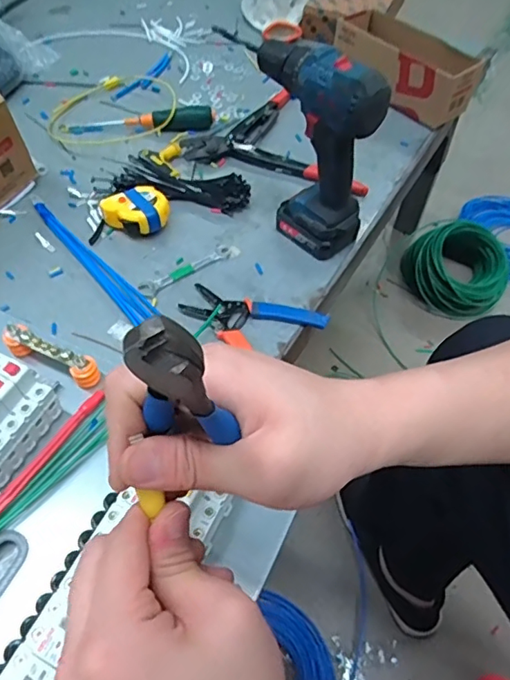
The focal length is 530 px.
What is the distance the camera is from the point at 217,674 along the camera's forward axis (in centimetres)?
20.4

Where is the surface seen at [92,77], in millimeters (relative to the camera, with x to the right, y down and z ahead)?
(-283, -456, 926)

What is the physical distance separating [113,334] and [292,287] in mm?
217

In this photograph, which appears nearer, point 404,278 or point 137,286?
point 137,286

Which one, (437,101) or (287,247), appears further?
(437,101)

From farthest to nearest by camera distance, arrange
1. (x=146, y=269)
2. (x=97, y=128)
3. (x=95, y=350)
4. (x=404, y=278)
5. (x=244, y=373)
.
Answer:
(x=404, y=278) → (x=97, y=128) → (x=146, y=269) → (x=95, y=350) → (x=244, y=373)

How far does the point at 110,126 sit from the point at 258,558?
2.242ft

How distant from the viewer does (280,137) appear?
83.2 cm

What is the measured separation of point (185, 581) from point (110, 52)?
100.0cm

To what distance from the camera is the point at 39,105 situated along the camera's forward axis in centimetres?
87.0

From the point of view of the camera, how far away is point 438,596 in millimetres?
775

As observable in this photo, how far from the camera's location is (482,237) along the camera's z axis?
1.251 metres

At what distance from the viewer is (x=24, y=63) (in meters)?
0.929

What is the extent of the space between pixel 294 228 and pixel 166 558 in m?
0.503

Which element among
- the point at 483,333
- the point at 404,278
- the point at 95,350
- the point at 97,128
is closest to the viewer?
the point at 483,333

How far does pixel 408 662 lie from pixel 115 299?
0.687 metres

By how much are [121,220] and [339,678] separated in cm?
72.0

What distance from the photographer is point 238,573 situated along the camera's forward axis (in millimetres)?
438

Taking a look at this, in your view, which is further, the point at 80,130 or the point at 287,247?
the point at 80,130

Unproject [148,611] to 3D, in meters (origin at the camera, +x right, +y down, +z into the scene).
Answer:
(-0.042, 0.107, 0.210)

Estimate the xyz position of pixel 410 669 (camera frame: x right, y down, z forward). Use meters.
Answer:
(0.233, 0.494, 0.798)

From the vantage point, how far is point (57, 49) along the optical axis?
97.4 centimetres

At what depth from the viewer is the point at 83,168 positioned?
30.20 inches
